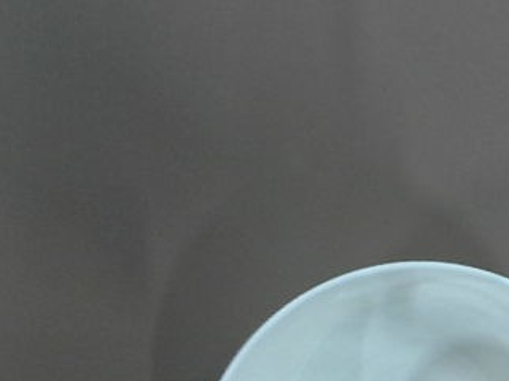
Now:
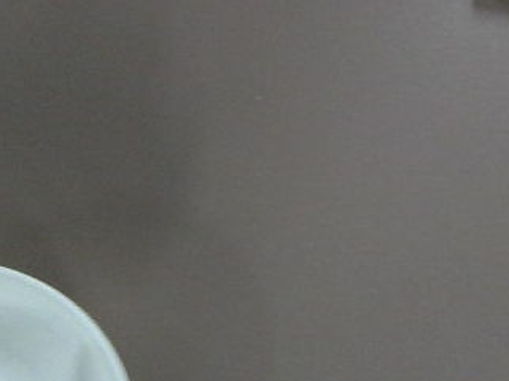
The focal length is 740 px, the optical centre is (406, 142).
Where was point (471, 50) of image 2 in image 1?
out of view
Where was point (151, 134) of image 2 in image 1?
out of view
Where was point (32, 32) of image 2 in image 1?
out of view
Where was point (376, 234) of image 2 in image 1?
out of view
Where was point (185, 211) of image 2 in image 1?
out of view
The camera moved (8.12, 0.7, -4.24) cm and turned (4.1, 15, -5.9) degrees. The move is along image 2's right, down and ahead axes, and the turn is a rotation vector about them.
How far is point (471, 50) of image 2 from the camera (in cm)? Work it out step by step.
Match in image 1: out of view, so can't triangulate
Depth by eye ≈ 32.8 cm
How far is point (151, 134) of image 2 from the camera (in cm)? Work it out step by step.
Match in image 1: out of view, so can't triangulate
Depth by eye ≈ 29.0 cm
